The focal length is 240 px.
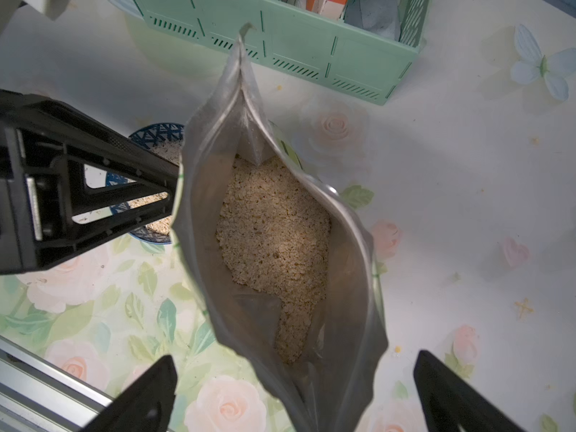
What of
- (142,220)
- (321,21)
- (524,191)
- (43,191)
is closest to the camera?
(43,191)

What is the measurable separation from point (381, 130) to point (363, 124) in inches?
1.01

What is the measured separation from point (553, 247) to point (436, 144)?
0.666ft

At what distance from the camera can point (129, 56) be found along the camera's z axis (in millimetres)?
331

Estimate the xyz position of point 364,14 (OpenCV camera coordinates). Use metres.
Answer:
(0.102, -0.250, 0.331)

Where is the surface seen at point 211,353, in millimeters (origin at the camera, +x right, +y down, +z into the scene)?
(-92, 156, 289)

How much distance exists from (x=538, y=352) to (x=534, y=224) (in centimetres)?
15.7

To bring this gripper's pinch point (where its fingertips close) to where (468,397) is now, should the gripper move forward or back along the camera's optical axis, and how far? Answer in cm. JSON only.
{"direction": "back", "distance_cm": 2.6}

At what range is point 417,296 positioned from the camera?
1.012 feet

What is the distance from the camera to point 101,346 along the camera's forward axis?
0.286 m

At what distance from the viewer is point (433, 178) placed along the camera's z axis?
1.078 feet

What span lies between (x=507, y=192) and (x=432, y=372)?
14.33 inches

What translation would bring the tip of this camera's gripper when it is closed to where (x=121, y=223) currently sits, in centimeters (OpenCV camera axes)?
(-9.3, -5.0, 4.1)

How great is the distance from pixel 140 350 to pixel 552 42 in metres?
0.688

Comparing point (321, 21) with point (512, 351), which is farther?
point (512, 351)

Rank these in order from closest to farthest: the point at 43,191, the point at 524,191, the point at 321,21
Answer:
the point at 43,191
the point at 321,21
the point at 524,191

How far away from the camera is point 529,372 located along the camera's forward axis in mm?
303

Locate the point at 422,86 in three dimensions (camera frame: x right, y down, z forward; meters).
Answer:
(0.188, -0.168, 0.343)

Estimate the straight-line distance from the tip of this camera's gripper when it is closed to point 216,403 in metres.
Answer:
0.259

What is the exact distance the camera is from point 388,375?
0.968 feet

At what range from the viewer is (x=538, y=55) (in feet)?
1.174

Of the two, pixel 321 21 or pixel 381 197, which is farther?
pixel 381 197

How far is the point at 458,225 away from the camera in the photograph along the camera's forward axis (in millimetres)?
322

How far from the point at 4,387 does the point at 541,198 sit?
0.712m

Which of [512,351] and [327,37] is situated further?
[512,351]

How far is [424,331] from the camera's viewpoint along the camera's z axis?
0.996 feet

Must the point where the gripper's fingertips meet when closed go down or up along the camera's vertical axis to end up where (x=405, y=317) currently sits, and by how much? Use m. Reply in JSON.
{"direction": "down", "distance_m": 0.067}
